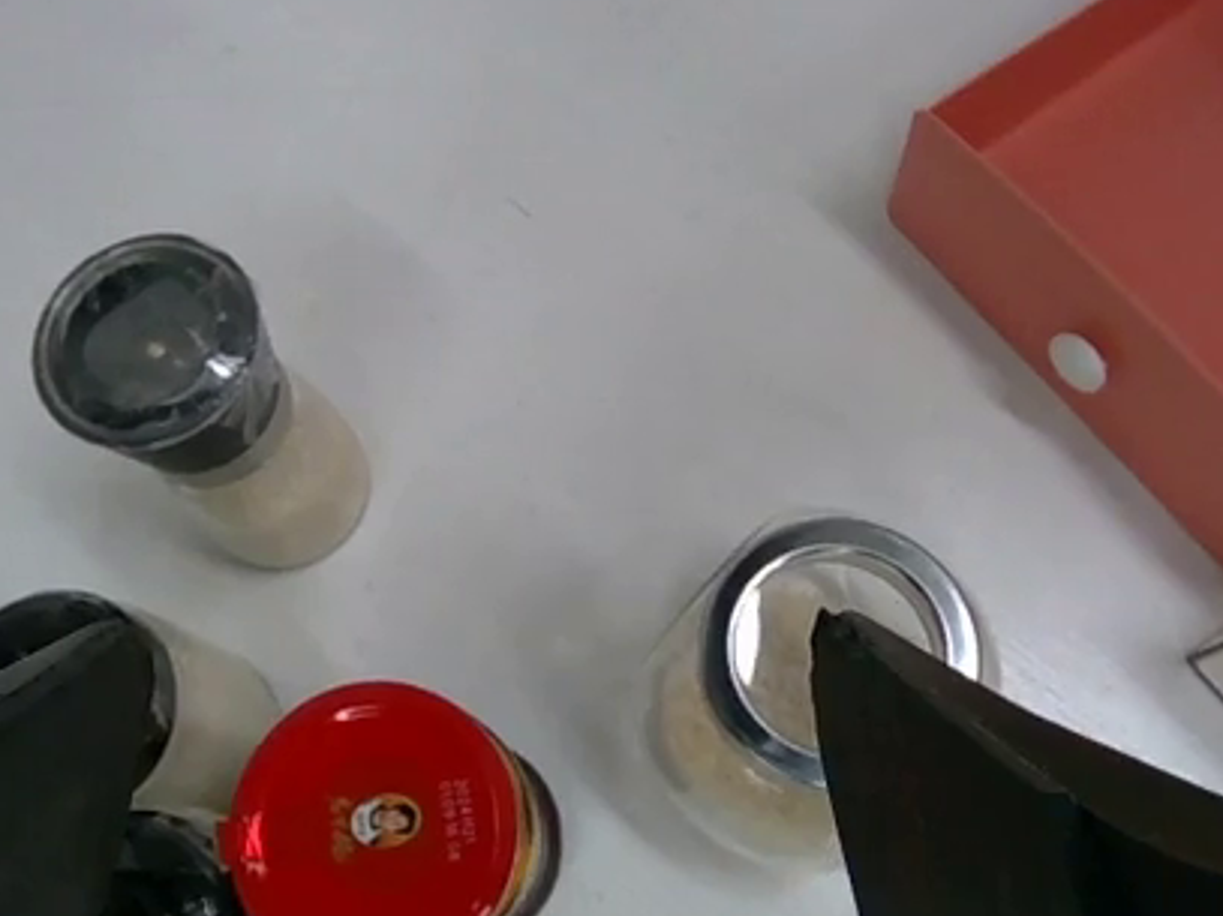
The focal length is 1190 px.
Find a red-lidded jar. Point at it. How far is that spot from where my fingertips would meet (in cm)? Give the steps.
Where the fingertips would meet: pixel (478, 642), depth ≈ 14.9 cm
Red-lidded jar: pixel (389, 842), depth ≈ 25.8 cm
Ahead = object depth - fingertip depth = 25.8 - 14.9 = 10.9 cm
Right of the fingertips ≈ -2.3 cm
Down from the fingertips ≈ 5.7 cm
Straight-line distance = √(ahead² + right² + down²) = √(10.9² + (-2.3)² + 5.7²) = 12.5 cm
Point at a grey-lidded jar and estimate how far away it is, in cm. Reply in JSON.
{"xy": [157, 361], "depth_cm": 30.9}
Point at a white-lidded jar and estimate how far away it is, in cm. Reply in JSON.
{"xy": [731, 674], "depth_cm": 29.2}
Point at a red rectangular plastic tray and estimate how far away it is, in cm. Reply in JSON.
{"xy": [1212, 181], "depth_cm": 42.6}
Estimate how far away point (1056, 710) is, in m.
0.379
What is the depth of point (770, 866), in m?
0.374
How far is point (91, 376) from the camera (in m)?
0.309
